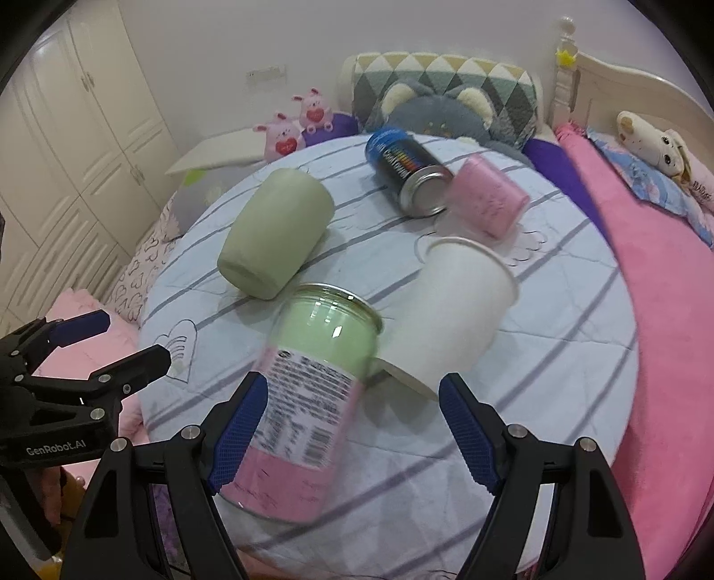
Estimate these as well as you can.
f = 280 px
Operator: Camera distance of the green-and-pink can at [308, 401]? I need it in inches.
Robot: About 5.0 inches.
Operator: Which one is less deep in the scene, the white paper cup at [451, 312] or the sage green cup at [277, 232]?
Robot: The white paper cup.
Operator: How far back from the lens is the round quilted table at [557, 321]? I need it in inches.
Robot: About 7.1 inches.
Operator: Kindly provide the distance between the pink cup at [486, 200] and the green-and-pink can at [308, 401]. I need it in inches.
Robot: About 8.3 inches.
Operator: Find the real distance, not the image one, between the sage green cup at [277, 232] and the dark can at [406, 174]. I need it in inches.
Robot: About 5.0 inches.
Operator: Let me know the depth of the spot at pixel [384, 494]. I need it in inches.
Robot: About 5.6 inches.
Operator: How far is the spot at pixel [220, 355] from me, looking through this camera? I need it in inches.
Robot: About 8.3 inches.
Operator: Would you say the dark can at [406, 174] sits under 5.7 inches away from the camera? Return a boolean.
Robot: False
